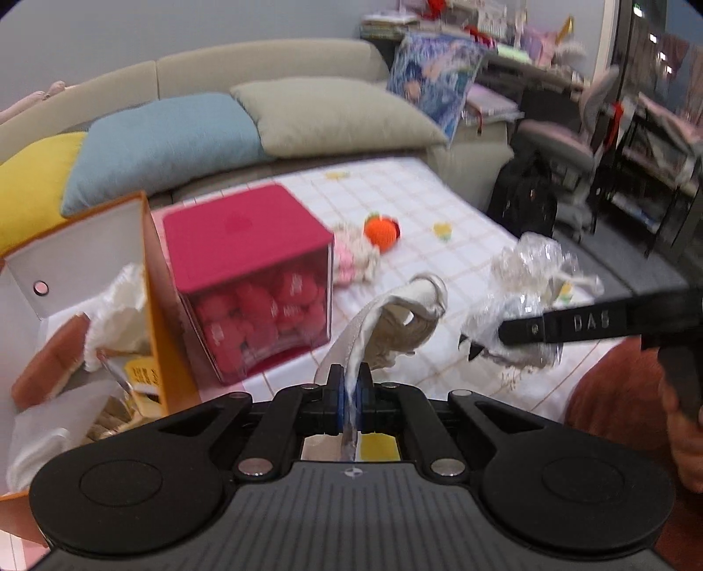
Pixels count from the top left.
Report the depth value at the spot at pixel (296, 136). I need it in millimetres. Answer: Around 568mm
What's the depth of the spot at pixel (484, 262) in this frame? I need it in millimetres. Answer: Around 421mm
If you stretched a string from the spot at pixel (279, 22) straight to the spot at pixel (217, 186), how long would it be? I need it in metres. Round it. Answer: Around 1.08m
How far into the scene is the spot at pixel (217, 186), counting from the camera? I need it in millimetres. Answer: Around 565mm
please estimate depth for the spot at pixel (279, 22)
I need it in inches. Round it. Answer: Around 41in
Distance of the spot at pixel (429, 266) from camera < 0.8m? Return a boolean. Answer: True
